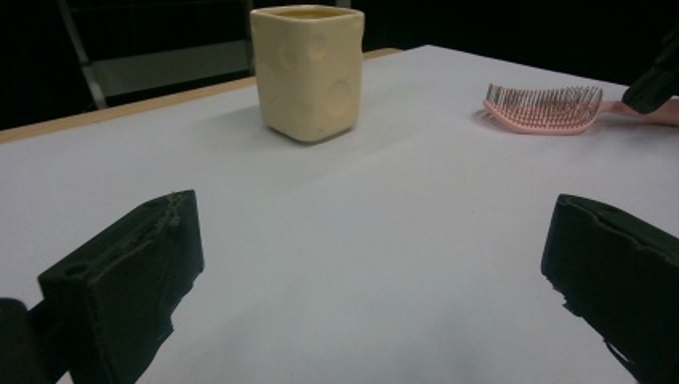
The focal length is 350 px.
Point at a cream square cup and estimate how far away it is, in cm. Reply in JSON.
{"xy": [308, 36], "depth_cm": 27.3}
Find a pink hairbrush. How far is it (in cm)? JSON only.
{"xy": [559, 111], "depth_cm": 37.2}
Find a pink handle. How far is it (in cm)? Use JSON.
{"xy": [614, 108], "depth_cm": 39.0}
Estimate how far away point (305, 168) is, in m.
0.299
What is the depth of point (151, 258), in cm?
6.9
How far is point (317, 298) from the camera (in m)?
0.187
